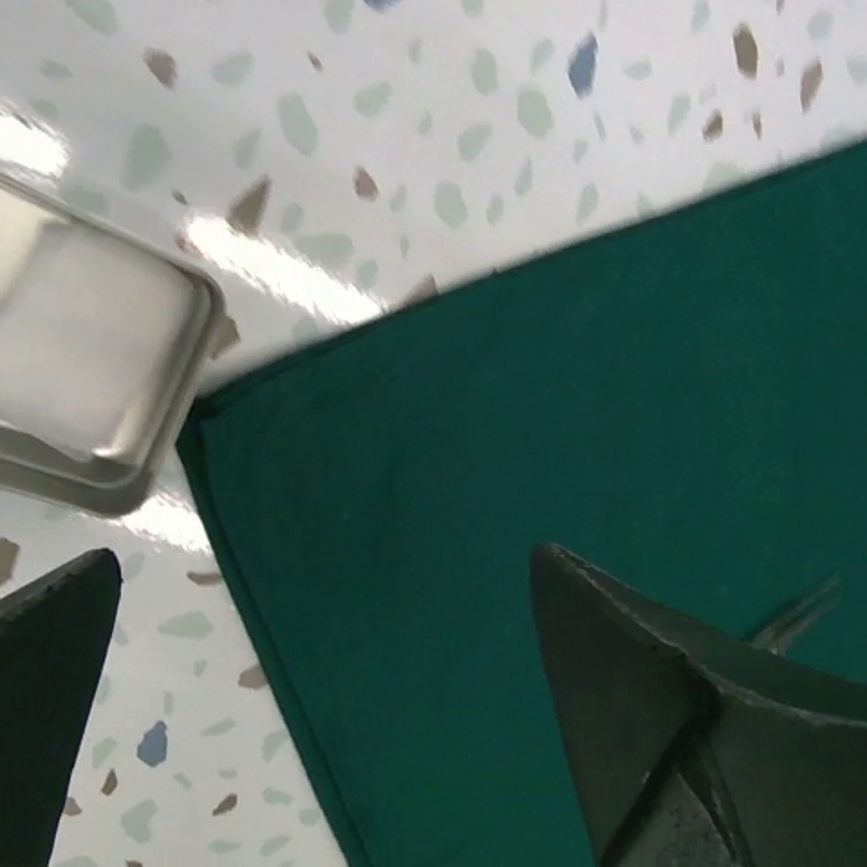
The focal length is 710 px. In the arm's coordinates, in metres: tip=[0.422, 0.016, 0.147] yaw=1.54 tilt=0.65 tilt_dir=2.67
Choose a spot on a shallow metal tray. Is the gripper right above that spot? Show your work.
Shallow metal tray: pixel (136, 474)
Where the gripper would land: (233, 424)
Error right in the picture ≈ -0.036 m
Error up in the picture ≈ -0.013 m
Picture right, in the arm's axes = (cos(yaw), sin(yaw)) = (cos(1.54), sin(1.54)) = (0.031, 1.000)
Picture up, in the arm's axes = (-sin(yaw), cos(yaw)) = (-1.000, 0.031)
Move = error right · picture right + error up · picture up = -0.036 · (0.031, 1.000) + (-0.013) · (-1.000, 0.031) = (0.012, -0.036) m
Target = tip + move = (0.422, 0.016) + (0.012, -0.036) = (0.434, -0.020) m
Distance to move = √(0.012² + (-0.036)²) = 0.038 m
Lined up (within 0.02 m)? 0.038 ≥ 0.02, so no
